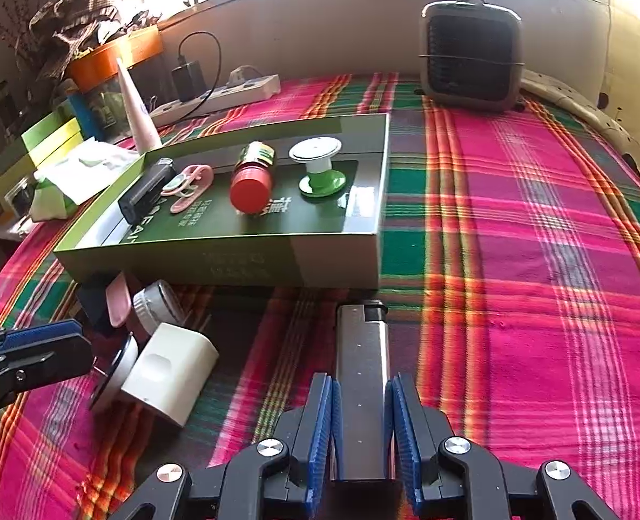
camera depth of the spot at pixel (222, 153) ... 11.1 inches.
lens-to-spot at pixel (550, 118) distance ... 12.2 inches.
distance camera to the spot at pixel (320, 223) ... 8.0 inches.
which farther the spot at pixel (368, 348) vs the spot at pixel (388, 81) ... The spot at pixel (388, 81).
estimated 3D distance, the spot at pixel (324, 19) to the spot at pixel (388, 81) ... 7.7 inches.
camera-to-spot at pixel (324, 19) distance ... 19.2 inches.
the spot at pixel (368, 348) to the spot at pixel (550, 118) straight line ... 15.1 inches.
